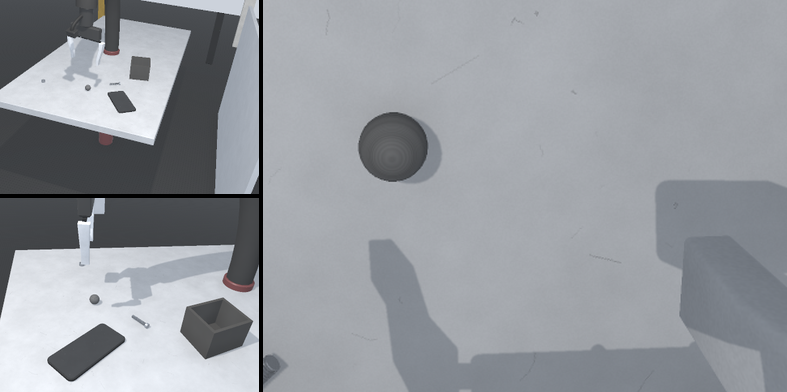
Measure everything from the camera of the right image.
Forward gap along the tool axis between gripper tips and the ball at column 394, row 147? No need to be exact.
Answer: 5 inches.
